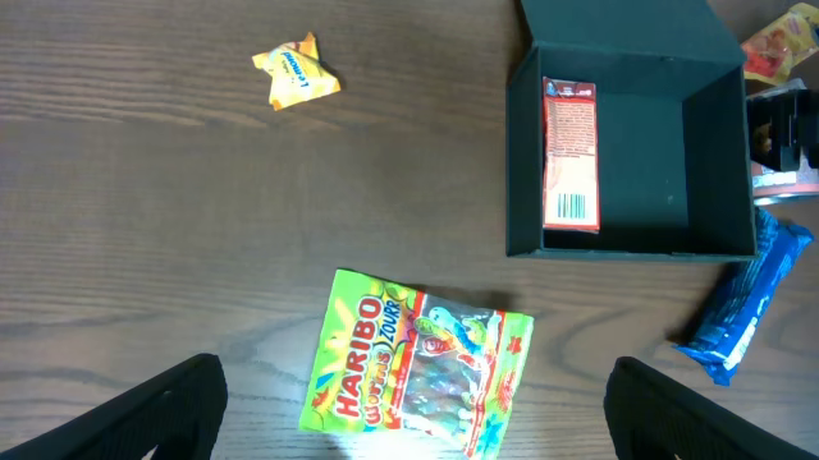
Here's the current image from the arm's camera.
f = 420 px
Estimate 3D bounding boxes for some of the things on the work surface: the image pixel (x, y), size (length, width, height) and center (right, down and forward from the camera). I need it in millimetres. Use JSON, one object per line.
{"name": "small yellow candy packet", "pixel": [294, 69], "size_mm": [75, 63, 38], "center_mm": [-110, -151, 400]}

